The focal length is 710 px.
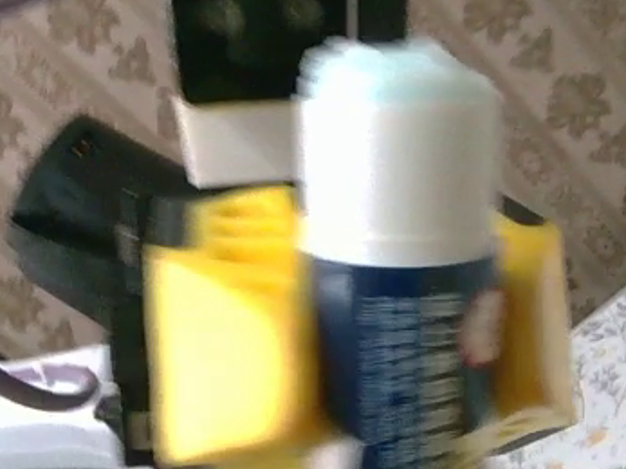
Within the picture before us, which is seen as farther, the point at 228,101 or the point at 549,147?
the point at 549,147

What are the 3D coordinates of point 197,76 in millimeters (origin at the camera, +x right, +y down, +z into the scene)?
(-26, -36, 161)

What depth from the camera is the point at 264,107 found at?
0.166 meters

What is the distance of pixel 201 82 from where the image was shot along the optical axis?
0.161 meters

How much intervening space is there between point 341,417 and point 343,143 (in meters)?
0.034

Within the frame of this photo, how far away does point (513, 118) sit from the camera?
72.3 centimetres

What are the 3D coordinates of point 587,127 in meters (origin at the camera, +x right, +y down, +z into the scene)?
(0.280, -0.110, 0.733)

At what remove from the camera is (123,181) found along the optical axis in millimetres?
235

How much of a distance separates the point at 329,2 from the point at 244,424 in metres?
0.104

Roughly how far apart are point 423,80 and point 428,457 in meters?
0.045

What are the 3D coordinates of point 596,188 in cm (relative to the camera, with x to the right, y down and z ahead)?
(30.0, -4.8, 75.8)

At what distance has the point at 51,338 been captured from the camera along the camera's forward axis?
767mm

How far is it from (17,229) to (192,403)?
0.156 metres

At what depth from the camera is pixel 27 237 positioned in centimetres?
23.2

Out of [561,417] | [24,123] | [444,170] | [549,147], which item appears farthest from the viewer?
[549,147]

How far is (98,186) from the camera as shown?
0.231 m

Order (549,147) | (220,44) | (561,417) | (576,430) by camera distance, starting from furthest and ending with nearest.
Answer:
(549,147) → (576,430) → (220,44) → (561,417)

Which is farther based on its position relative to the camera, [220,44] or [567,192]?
[567,192]

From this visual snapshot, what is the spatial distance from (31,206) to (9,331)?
59.6 cm

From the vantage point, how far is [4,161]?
2.281ft

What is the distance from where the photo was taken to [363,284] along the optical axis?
81 millimetres

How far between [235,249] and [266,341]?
2.4 centimetres

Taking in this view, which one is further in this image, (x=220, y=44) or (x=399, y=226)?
(x=220, y=44)
